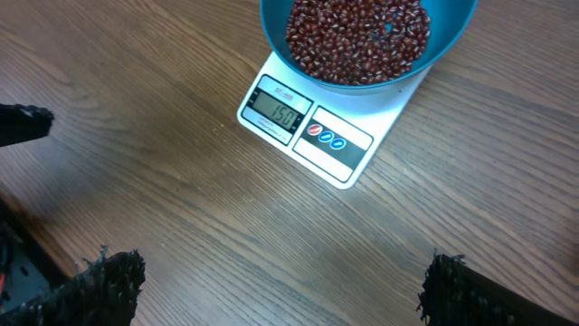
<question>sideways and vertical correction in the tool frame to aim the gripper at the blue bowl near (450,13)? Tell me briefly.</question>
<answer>It's 0.136 metres to the right and 0.083 metres up.</answer>
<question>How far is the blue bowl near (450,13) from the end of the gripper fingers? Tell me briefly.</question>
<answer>0.258 metres, roughly.</answer>
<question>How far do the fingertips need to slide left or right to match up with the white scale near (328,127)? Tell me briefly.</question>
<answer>0.042 metres to the right, more or less.</answer>
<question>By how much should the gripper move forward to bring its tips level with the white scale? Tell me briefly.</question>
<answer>The white scale: 0.221 metres.</answer>
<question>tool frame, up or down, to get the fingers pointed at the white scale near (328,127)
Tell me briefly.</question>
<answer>It's down.</answer>
